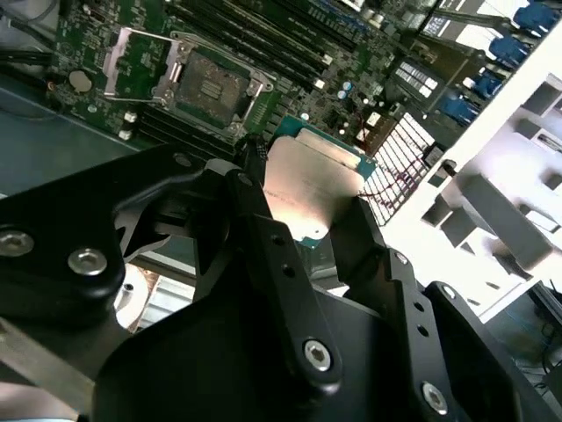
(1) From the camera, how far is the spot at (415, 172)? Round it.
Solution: Maybe 10 inches.
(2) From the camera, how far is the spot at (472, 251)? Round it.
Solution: Maybe 17 inches.
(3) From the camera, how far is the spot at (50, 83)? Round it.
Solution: Maybe 13 inches.
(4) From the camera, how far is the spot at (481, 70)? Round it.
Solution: Maybe 9 inches.
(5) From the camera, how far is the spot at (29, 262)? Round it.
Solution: Maybe 2 inches.
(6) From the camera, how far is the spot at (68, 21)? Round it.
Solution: Maybe 12 inches.
